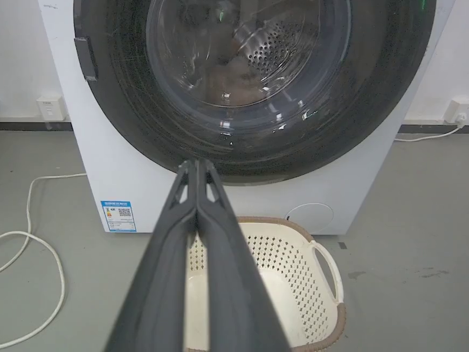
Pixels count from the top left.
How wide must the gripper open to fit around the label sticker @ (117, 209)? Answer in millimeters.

Maybe 69 millimeters.

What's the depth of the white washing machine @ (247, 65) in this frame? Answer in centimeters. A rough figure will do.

46 centimeters.

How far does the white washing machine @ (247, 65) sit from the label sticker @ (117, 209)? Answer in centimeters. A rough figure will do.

It's about 43 centimeters.

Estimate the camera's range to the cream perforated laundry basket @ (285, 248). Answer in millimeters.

About 563 millimeters from the camera.

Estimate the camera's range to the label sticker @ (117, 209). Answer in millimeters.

619 millimeters.

